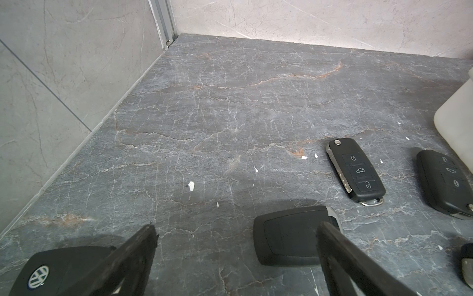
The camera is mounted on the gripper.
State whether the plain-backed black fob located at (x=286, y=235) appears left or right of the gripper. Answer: right
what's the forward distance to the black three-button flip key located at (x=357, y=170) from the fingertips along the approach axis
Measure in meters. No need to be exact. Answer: 0.07
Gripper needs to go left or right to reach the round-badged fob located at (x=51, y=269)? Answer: left
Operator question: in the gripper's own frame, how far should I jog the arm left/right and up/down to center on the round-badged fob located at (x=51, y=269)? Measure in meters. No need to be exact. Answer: 0.14 to the left, 0.05 down
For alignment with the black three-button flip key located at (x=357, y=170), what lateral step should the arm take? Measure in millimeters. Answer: 121 to the right
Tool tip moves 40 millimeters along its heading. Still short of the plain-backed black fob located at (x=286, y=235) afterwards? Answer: no
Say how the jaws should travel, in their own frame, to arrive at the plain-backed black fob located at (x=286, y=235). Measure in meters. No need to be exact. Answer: 0.04 to the right, 0.04 down, 0.02 forward
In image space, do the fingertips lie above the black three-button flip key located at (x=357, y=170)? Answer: no
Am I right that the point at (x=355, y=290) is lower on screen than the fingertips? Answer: yes
